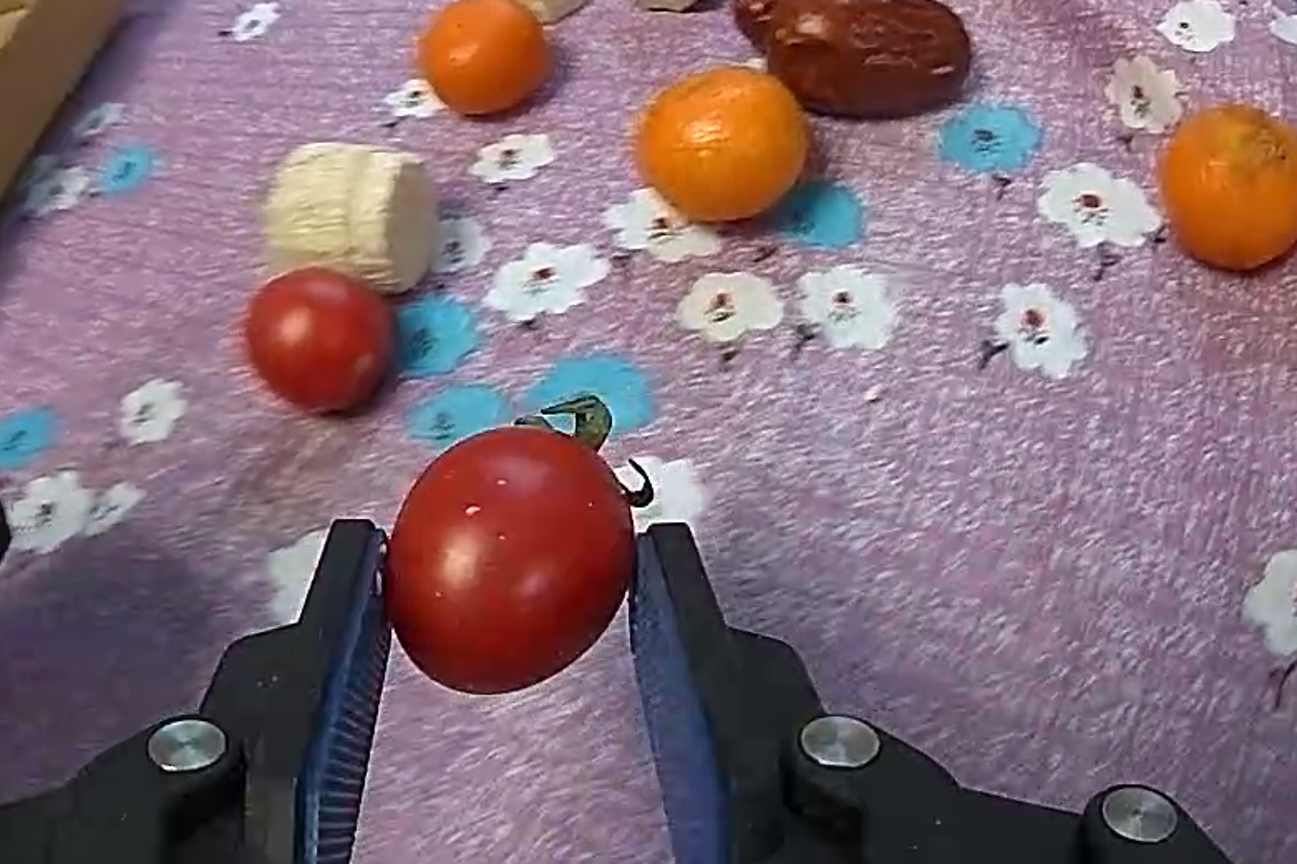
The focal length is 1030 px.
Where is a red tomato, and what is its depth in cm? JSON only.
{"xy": [511, 558], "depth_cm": 10.8}
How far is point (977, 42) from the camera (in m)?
0.23
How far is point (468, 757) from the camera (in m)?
0.16
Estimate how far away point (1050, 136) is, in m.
0.20
